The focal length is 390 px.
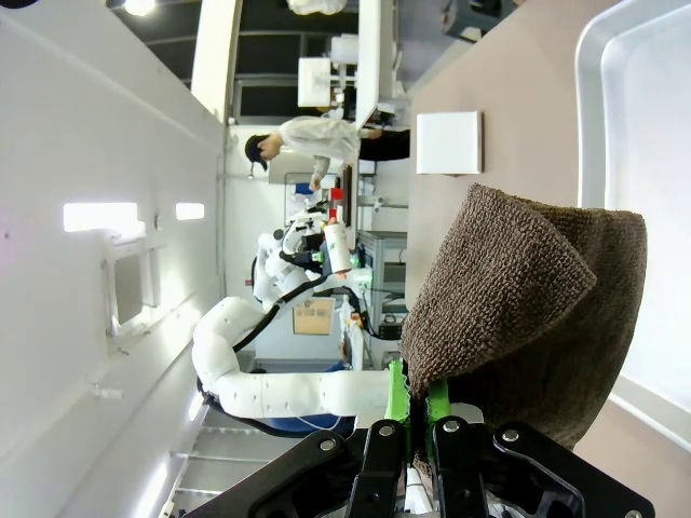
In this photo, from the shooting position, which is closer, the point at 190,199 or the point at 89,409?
the point at 89,409

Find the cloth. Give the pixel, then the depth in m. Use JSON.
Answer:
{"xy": [518, 313], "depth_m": 0.104}

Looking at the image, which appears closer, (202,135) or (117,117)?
(117,117)

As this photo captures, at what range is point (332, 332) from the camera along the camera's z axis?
3423 millimetres

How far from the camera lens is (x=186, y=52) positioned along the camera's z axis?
4.86 metres

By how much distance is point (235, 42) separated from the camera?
506.8cm

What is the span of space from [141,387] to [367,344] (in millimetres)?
2018

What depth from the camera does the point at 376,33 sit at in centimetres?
157.2

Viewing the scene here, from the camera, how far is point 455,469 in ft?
0.26

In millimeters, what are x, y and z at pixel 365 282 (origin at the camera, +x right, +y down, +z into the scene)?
(153, 68, 2329)

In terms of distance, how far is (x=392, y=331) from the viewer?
2382 millimetres

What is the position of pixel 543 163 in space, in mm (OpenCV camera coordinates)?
(250, -131, 428)

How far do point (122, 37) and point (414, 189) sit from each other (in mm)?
2700

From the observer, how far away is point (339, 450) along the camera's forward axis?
0.10 m

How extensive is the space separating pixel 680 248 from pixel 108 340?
3.02m

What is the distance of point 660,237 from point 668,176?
0.05 m

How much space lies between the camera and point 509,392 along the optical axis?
13.3 centimetres

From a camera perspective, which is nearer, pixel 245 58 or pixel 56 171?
pixel 56 171
